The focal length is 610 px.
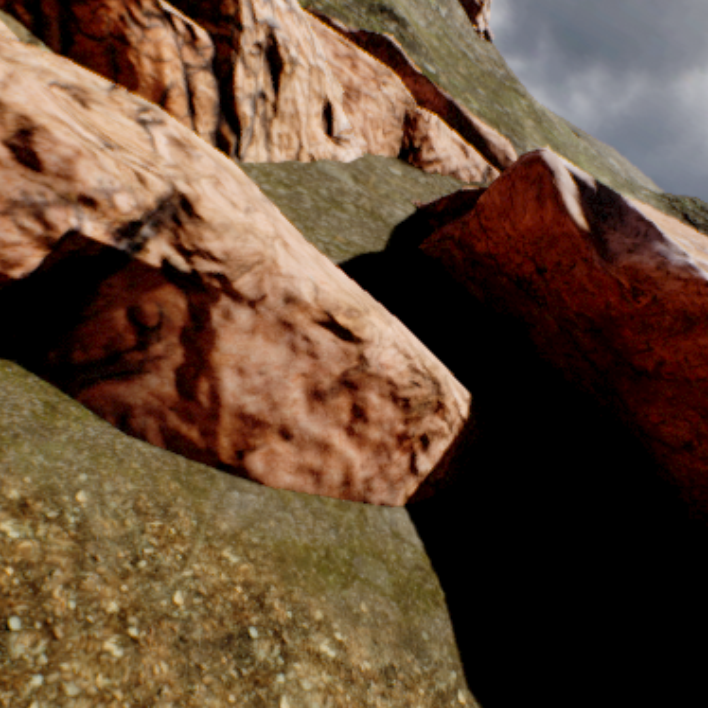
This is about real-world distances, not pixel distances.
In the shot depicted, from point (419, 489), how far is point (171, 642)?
5794mm

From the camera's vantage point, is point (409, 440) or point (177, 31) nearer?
point (409, 440)

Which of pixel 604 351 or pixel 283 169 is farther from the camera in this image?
pixel 283 169

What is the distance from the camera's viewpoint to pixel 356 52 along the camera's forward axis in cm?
3164

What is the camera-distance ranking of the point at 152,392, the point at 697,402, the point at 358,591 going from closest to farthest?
the point at 358,591, the point at 152,392, the point at 697,402

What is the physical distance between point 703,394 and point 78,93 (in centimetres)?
1632

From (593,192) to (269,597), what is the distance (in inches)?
615

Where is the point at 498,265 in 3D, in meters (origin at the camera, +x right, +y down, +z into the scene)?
(5.11, -3.03, 20.74)

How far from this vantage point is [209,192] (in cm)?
1278

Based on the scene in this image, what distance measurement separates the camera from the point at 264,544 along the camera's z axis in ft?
33.8

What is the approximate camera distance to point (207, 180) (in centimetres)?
1314

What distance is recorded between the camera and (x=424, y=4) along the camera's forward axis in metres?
63.2

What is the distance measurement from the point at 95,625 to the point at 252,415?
4.31 m

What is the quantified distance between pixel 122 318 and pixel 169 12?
12800mm

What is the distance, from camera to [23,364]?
35.4ft

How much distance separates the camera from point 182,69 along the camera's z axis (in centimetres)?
1984

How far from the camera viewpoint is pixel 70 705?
7.43 m

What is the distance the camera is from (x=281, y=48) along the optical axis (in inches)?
897

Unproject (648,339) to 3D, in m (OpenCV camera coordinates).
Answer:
(8.31, -0.39, 16.18)

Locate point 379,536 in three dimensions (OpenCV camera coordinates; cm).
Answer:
(53, 351, 1145)

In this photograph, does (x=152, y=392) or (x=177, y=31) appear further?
(x=177, y=31)

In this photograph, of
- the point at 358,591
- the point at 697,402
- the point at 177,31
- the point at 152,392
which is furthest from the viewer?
the point at 177,31

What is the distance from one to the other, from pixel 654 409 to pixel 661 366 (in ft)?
4.93
